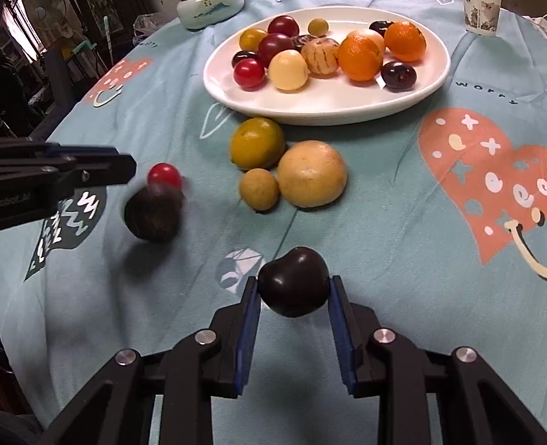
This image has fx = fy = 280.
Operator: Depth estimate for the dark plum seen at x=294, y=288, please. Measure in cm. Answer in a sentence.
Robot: The dark plum seen at x=294, y=288 lies at roughly 10.9 cm from the camera.
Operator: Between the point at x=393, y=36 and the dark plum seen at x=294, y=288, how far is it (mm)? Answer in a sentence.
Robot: Measured point to point, the dark plum seen at x=294, y=288 and the point at x=393, y=36 are 261 mm apart.
